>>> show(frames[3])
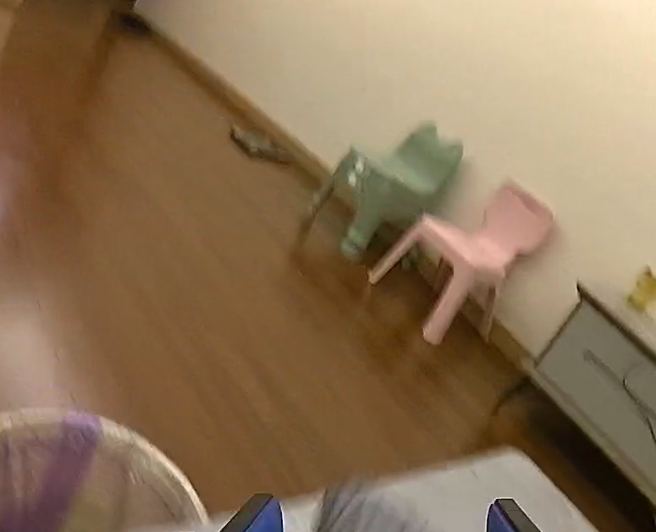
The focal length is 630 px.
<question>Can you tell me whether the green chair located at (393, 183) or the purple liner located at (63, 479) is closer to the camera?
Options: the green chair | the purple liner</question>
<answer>the purple liner</answer>
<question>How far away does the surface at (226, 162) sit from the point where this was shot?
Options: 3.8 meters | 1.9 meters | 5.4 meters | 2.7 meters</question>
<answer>2.7 meters</answer>
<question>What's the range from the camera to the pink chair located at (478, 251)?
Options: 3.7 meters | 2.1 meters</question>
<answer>2.1 meters</answer>
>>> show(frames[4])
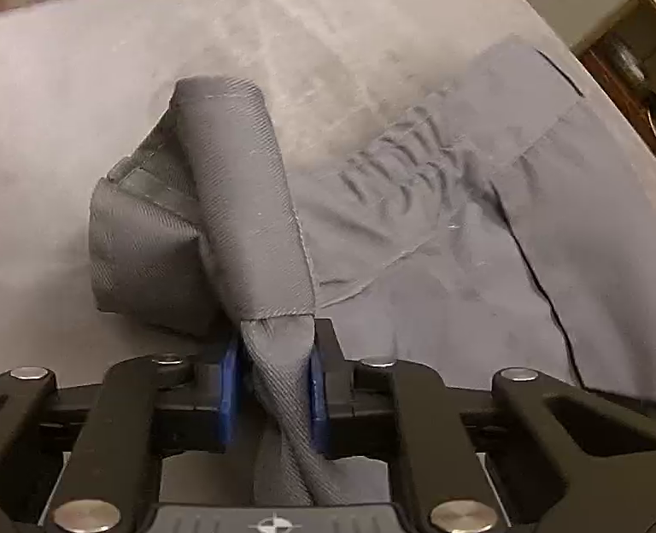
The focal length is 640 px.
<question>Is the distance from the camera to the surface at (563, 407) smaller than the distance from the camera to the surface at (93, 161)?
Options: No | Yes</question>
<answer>Yes</answer>
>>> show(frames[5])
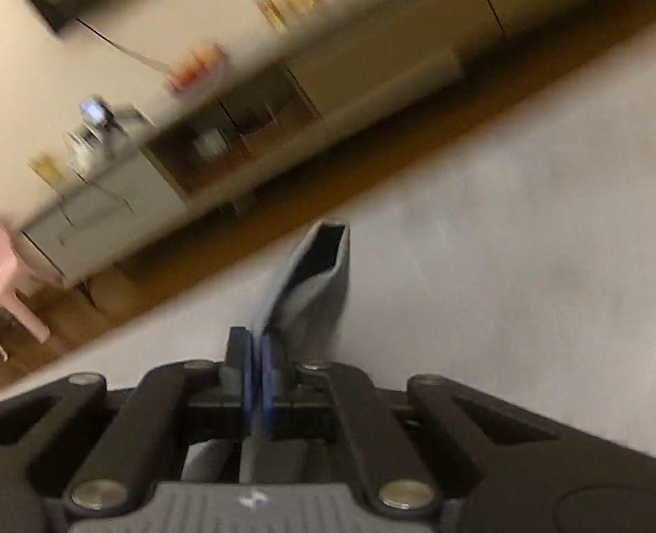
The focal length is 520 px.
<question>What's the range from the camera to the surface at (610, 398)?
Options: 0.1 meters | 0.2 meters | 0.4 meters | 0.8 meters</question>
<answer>0.2 meters</answer>
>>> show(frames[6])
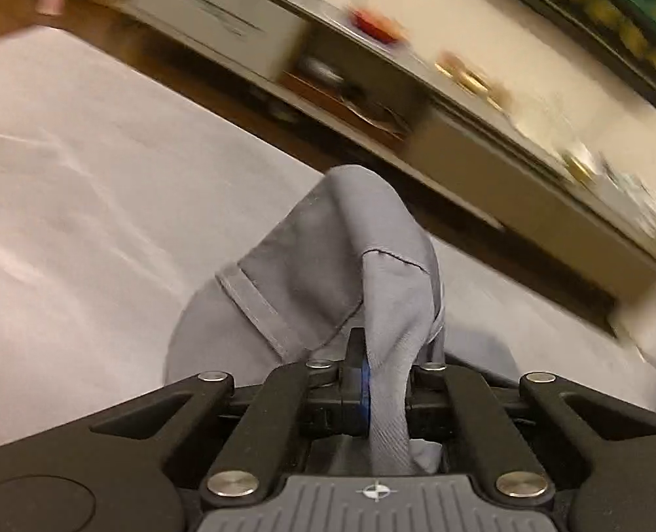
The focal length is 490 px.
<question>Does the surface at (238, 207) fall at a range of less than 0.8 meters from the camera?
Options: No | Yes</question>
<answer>Yes</answer>
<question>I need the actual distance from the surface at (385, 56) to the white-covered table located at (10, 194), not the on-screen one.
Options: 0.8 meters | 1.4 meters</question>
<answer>1.4 meters</answer>
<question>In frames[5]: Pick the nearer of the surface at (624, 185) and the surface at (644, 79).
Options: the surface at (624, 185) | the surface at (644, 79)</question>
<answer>the surface at (624, 185)</answer>
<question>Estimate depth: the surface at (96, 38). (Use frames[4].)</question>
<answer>0.2 meters</answer>
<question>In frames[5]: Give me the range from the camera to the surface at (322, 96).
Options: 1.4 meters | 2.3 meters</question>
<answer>1.4 meters</answer>
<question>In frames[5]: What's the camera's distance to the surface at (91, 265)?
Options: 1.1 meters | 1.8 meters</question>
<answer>1.8 meters</answer>
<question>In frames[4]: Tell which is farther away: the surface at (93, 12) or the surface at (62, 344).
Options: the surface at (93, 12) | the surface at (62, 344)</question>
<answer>the surface at (93, 12)</answer>
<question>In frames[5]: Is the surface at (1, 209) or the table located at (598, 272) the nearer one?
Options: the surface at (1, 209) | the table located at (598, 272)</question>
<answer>the table located at (598, 272)</answer>
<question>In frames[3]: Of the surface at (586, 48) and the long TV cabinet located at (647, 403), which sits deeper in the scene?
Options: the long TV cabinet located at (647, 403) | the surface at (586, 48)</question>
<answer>the surface at (586, 48)</answer>
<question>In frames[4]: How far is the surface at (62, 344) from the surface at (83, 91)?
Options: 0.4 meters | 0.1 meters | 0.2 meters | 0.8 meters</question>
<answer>0.1 meters</answer>
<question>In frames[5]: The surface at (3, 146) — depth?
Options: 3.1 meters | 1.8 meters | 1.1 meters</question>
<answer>1.8 meters</answer>
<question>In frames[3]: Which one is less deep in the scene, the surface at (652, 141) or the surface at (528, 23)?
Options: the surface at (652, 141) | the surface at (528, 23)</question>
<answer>the surface at (652, 141)</answer>
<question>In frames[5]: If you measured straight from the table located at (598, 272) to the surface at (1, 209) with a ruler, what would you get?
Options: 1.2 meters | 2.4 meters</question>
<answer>2.4 meters</answer>
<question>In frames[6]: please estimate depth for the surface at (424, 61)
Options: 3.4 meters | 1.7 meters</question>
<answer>1.7 meters</answer>
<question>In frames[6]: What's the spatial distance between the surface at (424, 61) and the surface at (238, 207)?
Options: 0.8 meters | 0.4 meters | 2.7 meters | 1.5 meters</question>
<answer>1.5 meters</answer>
